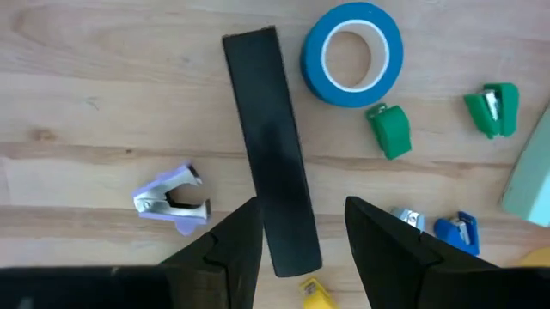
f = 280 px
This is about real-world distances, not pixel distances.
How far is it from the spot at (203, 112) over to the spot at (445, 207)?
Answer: It comes to 206mm.
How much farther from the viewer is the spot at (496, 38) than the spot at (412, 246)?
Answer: 128mm more distance.
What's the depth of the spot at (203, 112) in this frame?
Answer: The spot at (203, 112) sits about 197mm away.
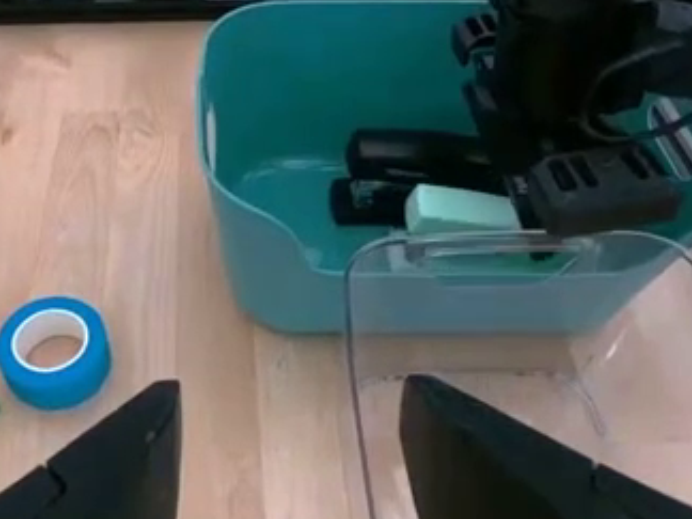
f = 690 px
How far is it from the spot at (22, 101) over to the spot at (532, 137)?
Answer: It comes to 397mm.
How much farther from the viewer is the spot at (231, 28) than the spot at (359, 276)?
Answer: 66mm more distance.
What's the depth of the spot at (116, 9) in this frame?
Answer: The spot at (116, 9) sits about 608mm away.
